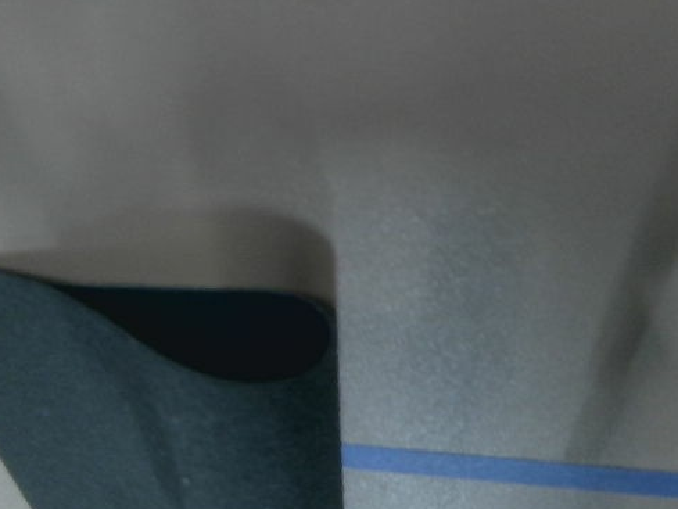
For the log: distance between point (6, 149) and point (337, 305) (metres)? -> roughly 0.067 metres
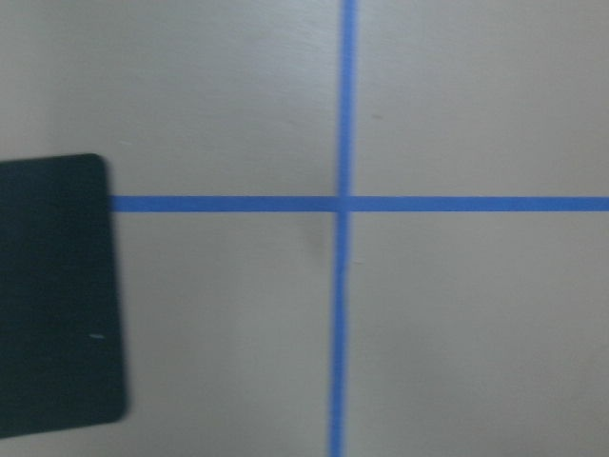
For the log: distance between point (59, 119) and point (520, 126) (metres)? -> roughly 0.292 metres
